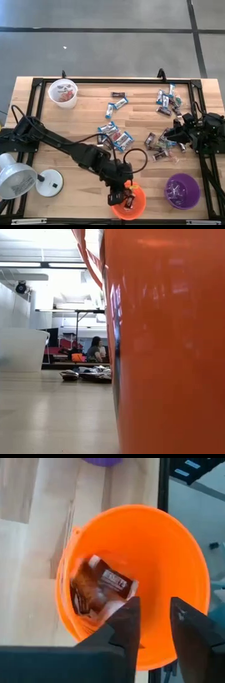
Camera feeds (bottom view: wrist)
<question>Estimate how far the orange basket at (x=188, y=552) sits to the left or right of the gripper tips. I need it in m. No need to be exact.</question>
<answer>0.04 m to the right.</answer>
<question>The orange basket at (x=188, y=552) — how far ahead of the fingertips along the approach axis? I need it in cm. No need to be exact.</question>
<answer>Around 11 cm.</answer>
